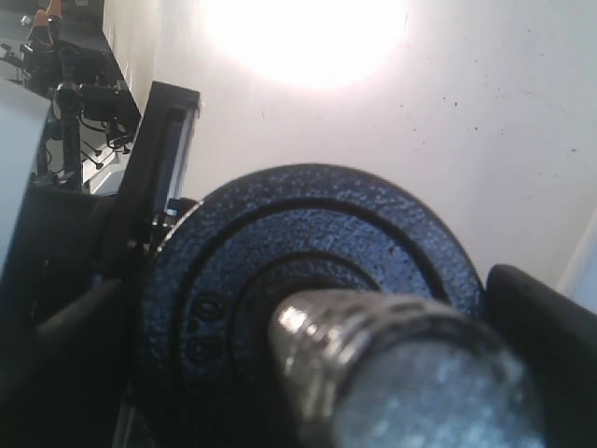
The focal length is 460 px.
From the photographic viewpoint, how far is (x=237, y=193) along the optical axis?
0.317ft

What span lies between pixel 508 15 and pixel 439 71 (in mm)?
43

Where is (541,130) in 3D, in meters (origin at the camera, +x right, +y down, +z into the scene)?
(0.099, -0.029, 0.188)

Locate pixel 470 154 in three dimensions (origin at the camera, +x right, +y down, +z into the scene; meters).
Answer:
(0.082, -0.023, 0.220)

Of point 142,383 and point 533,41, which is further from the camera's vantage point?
point 533,41

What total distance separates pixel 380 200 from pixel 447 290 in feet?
0.079

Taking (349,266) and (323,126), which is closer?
(349,266)

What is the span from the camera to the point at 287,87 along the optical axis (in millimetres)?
401

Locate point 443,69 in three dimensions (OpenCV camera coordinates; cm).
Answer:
(7.5, -6.9, 23.8)

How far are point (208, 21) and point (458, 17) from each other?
47.8 centimetres

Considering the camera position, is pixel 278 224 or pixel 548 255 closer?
pixel 278 224

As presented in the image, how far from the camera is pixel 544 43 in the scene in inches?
7.47

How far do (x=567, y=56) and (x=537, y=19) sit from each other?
0.024 meters

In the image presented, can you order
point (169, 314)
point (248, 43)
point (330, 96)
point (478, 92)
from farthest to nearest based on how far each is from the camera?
point (248, 43)
point (330, 96)
point (478, 92)
point (169, 314)

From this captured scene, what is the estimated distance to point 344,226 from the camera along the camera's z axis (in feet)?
0.325

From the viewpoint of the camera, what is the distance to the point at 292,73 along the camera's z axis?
0.395 m

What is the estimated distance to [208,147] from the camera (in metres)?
0.592

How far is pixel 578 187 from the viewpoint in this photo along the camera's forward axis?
0.569ft

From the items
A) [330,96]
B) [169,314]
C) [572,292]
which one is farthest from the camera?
[330,96]

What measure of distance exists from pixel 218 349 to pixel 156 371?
13 mm

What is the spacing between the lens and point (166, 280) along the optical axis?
9.5cm

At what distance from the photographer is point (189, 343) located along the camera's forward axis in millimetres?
96

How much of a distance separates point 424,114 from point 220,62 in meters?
0.391
